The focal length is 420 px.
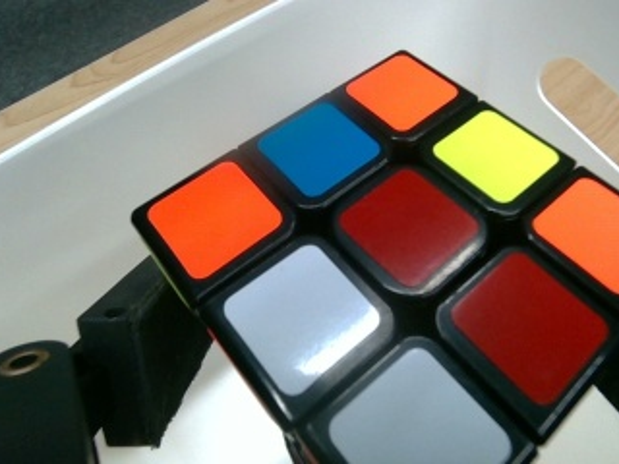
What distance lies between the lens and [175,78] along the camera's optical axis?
113 millimetres

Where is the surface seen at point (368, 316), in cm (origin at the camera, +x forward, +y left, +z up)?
(4.5, -0.6, -0.9)

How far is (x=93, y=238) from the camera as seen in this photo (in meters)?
0.139

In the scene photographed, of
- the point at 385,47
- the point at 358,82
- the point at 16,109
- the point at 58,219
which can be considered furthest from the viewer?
the point at 16,109

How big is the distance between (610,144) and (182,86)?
11.65 inches

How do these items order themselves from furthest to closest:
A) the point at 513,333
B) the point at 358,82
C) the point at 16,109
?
the point at 16,109 → the point at 358,82 → the point at 513,333

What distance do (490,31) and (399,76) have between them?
0.474ft

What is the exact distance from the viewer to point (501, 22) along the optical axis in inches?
6.79

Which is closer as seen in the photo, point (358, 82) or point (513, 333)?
point (513, 333)

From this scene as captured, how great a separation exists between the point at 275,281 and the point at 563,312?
32 millimetres

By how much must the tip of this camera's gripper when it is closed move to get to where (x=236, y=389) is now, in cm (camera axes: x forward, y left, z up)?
(10.5, 5.4, -7.3)

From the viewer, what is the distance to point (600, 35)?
147 mm

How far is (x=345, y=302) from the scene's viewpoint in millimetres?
46

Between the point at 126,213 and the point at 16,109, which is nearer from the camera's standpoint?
the point at 126,213

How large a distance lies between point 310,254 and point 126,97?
82mm

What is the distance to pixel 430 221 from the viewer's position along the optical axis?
51mm

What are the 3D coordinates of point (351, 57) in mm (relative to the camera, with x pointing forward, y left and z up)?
(158, -16, 66)

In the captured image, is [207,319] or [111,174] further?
[111,174]

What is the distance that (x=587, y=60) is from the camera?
0.156 m

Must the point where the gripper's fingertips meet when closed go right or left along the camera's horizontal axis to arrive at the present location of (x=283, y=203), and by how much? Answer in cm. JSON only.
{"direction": "left", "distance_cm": 2.1}

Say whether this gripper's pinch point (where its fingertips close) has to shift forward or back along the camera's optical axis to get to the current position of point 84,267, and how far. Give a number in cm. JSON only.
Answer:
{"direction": "forward", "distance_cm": 3.3}

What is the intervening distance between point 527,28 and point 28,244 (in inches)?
7.70

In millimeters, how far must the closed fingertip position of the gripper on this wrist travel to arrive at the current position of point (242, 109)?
68

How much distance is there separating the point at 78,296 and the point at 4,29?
1236mm

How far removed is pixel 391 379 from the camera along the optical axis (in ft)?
0.136

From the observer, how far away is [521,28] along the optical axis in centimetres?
16.9

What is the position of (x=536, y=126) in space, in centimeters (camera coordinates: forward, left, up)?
(19.1, -10.8, 5.0)
